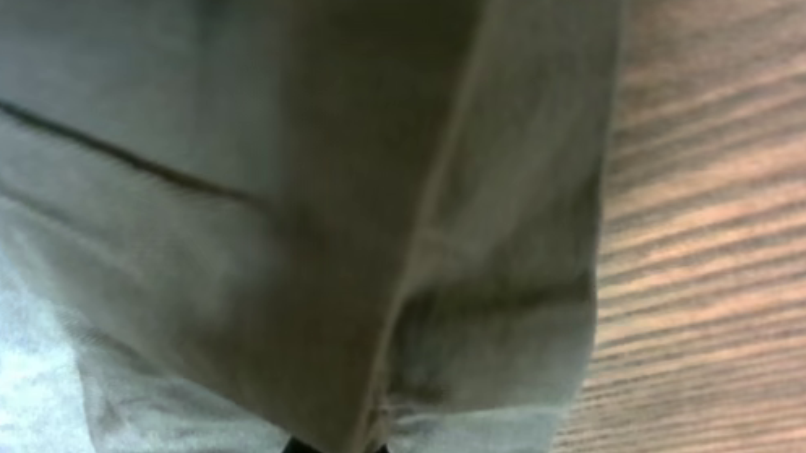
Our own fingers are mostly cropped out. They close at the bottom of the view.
Q1. Tell me the sideways distance I'd have to cover to line up with the grey fabric at pixel (x=268, y=151). (Unit: mm) No need to be exact.
A1. 9 millimeters left.

Q2. Which vertical adjustment, up or down in the camera picture, aims the jaws straight at the grey fabric at pixel (x=268, y=151)?
A2. Up.

